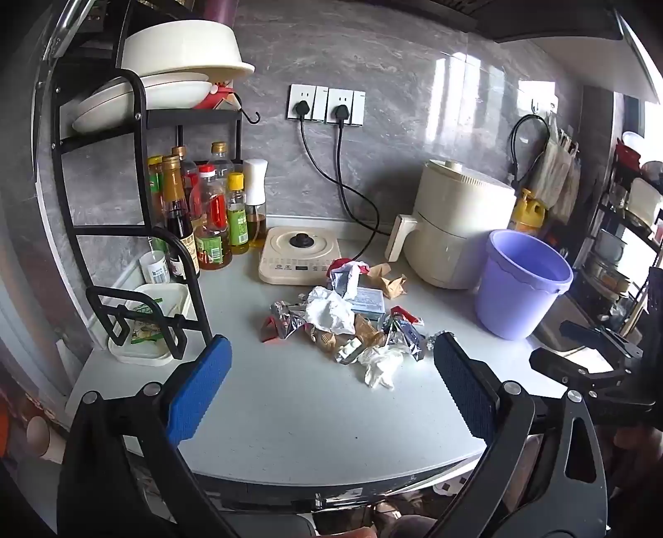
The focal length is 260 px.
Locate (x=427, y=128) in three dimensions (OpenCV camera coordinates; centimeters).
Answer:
(24.8, -35.1, 55.3)

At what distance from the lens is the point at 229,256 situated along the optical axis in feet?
1.743

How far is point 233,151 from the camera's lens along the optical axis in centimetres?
54.0

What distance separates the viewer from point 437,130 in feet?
1.824

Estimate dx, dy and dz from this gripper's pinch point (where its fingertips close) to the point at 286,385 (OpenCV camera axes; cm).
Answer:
(-5.9, 12.7, 18.1)

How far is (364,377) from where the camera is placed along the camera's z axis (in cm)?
33.6

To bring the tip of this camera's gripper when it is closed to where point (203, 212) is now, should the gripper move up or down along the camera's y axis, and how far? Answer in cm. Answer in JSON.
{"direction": "up", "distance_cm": 13.7}

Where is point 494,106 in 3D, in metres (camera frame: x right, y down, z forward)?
(0.466, -0.454, 0.508)

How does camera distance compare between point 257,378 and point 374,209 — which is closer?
point 257,378

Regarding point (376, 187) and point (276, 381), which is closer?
point (276, 381)

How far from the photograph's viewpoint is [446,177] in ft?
1.444

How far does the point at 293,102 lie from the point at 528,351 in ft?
2.434

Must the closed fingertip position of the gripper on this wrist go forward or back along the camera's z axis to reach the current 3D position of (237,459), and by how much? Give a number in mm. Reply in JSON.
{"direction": "forward", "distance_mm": 80}

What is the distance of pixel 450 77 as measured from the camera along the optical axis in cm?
47.2

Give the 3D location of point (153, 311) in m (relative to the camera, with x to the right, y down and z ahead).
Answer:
(-0.193, 0.050, 0.226)

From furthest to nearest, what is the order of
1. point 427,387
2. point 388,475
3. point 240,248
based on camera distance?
point 240,248, point 427,387, point 388,475

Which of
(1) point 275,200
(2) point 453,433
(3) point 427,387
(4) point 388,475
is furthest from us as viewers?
(1) point 275,200

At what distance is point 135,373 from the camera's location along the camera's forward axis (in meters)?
0.268

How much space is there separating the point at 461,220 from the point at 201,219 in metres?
0.509

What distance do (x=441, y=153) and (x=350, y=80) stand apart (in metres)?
0.302

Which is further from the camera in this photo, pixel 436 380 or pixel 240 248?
pixel 240 248

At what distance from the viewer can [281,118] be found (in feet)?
1.702

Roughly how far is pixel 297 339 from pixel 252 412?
5.63 inches

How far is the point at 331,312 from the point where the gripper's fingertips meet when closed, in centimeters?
24.0

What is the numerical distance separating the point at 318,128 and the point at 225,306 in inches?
17.49

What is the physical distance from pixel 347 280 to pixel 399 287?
0.129m

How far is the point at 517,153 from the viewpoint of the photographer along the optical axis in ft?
1.907
